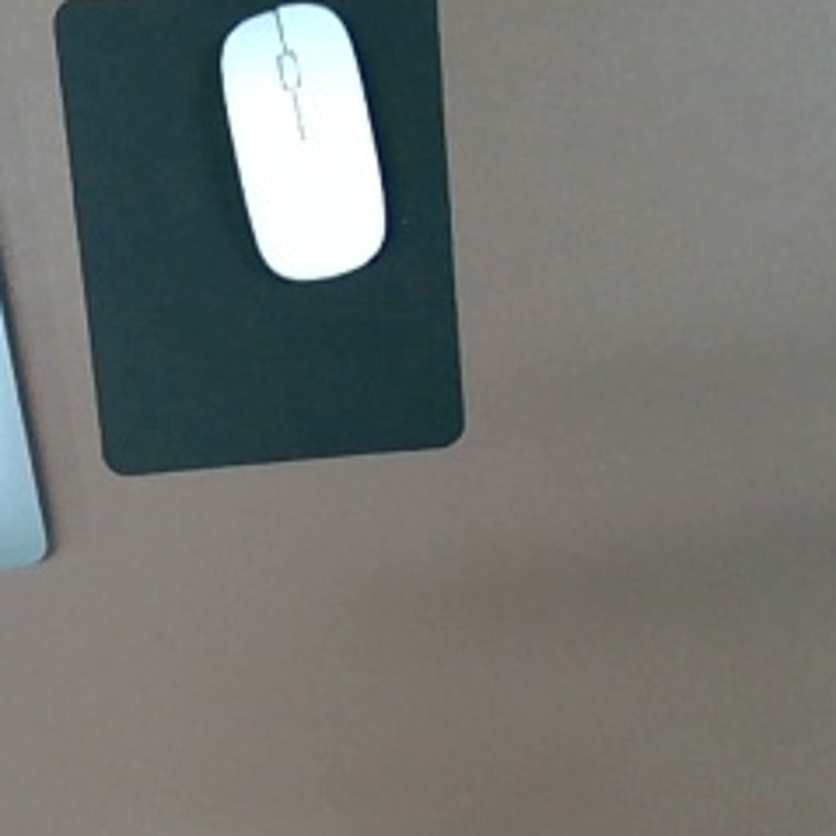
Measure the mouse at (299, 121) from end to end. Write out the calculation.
Actual size ≈ 11.3 cm
Edge pixels: (277, 9), (331, 277)
Size in the image = √((331 - 277)² + (277 - 9)²) = 273 px
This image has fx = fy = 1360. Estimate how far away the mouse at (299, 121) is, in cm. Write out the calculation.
Depth = focal length · actual size / size in the image = 1360 · 11.3 / 273 = 56.3 cm
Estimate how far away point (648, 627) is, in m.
0.63
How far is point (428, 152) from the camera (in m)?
0.59
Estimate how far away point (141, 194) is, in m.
0.60
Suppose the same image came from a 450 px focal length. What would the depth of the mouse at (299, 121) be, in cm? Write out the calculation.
Depth = focal length · actual size / size in the image = 450 · 11.3 / 273 = 18.6 cm
